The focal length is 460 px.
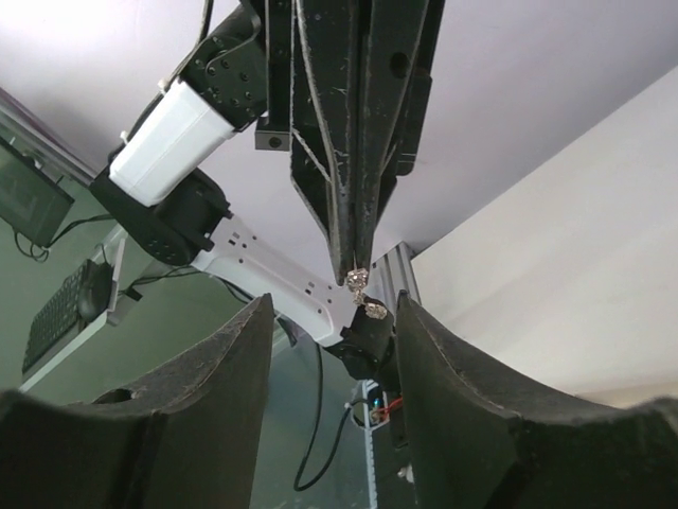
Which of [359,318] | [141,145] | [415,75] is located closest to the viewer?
[415,75]

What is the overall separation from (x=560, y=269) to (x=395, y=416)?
286mm

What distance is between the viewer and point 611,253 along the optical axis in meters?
0.534

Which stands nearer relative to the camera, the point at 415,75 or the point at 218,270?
the point at 415,75

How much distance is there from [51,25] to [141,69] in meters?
0.134

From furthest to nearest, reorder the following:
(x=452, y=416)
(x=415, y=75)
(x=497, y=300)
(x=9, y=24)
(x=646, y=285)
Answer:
(x=9, y=24), (x=497, y=300), (x=646, y=285), (x=415, y=75), (x=452, y=416)

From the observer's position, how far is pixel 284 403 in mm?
832

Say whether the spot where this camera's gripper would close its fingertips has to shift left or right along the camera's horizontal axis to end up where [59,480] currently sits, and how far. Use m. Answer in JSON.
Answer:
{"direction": "left", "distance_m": 0.023}

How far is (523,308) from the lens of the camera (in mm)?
580

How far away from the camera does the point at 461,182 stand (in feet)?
2.705

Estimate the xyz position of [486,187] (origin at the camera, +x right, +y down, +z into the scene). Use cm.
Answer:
(26.7, -12.2, 82.7)

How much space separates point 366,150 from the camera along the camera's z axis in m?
0.165

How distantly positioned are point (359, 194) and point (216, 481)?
0.356ft

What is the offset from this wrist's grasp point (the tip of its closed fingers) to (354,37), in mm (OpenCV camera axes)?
(7, -96, 16)

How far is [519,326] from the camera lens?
1.857 feet

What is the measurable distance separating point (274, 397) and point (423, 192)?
47.5cm

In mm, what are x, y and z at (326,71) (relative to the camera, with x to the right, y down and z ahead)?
(-4, -67, 166)

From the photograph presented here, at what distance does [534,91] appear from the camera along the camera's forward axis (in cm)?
72.8

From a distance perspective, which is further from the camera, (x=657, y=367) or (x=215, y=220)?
(x=215, y=220)

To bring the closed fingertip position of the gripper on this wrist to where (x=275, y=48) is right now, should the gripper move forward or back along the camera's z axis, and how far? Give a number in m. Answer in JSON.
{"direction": "forward", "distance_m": 0.041}

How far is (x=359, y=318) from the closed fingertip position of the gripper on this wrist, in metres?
0.431

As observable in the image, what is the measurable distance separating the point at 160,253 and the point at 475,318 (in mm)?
413

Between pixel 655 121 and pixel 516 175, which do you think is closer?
pixel 655 121

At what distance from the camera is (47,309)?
0.891 m

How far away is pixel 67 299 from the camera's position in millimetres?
803

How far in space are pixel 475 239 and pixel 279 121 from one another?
58.0cm

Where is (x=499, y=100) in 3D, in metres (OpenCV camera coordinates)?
(0.260, -0.250, 0.737)
